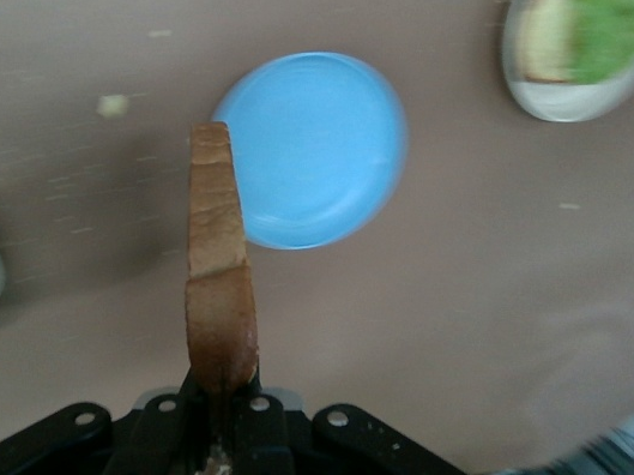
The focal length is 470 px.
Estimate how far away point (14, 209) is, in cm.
42.0
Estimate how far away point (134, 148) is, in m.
0.430
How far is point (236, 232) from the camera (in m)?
0.140
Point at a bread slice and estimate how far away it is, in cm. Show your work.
Position in the image: (221, 318)
Edge pixels: (188, 260), (247, 256)
Apparent size = √((247 - 188)² + (260 - 256)²) = 59 px
Actual size ≈ 1.6 cm
Distance = focal length × actual size / apparent size = 470 × 1.6 / 59 = 12.7 cm
